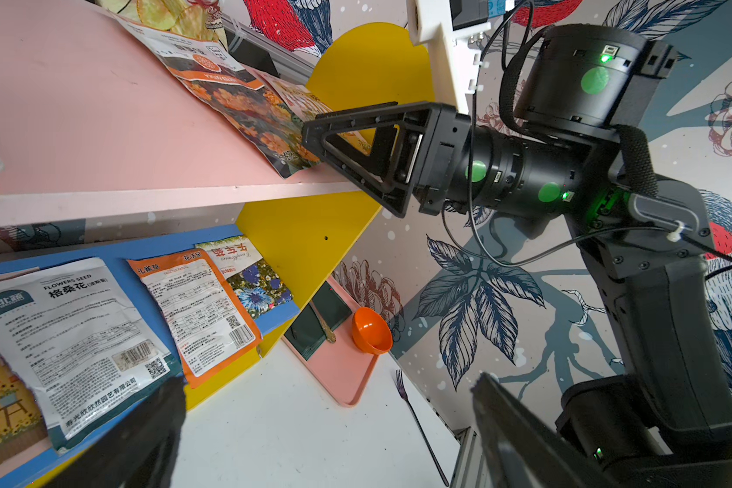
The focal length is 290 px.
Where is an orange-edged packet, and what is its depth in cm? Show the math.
Location: (211, 325)
Endpoints: (172, 254), (228, 365)
Size in pixels = √((228 - 172)² + (365 - 254)²) = 124 px
Physical size ≈ 16.7 cm
Distance from the camera = focal length × physical size / size in pixels = 290 × 16.7 / 124 = 39.1 cm
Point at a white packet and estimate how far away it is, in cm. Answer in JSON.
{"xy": [72, 336], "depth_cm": 28.1}
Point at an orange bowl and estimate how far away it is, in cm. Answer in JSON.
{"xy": [371, 332], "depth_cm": 73.1}
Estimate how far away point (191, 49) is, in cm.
25.0
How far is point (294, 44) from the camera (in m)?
0.586
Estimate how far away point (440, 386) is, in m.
0.785
